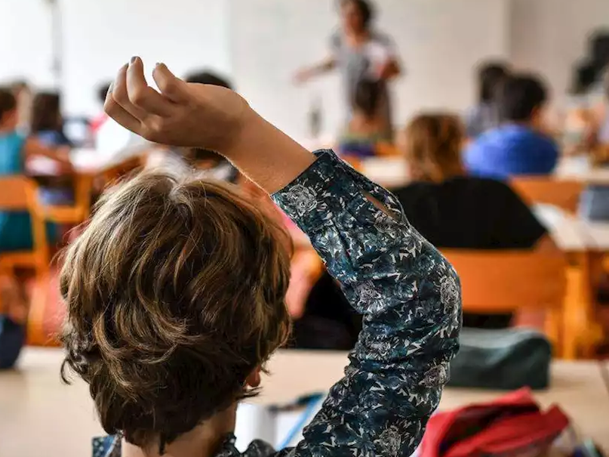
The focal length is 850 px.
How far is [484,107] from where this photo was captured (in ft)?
17.1

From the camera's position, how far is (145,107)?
2.08ft

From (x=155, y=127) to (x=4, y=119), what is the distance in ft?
11.1

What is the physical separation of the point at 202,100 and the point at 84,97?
285 inches

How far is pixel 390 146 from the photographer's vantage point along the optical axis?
15.2ft

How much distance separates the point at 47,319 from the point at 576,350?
208 centimetres

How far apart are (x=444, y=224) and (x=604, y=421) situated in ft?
2.84

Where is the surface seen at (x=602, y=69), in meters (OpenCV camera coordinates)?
(2.23, -1.19, 6.56)

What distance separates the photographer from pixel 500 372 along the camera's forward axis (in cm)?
148

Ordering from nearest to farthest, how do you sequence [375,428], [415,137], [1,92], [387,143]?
[375,428] → [415,137] → [1,92] → [387,143]

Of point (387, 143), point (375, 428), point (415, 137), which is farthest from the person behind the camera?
point (387, 143)

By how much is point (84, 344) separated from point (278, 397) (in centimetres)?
66

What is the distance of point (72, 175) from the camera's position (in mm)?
4204

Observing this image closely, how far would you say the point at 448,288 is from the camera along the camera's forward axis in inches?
30.7

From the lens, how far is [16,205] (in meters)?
3.24

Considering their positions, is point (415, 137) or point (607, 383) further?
point (415, 137)

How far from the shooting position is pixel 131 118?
2.18 feet

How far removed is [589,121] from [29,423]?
4.60 metres

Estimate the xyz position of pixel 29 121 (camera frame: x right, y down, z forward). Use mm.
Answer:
(-1579, -616, 4763)

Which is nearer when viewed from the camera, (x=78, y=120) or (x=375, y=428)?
(x=375, y=428)

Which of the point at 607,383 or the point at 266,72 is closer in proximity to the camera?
the point at 607,383

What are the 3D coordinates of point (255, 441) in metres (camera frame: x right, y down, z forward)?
(-0.05, 0.23, 0.91)

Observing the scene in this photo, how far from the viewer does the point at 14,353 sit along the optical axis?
1540mm
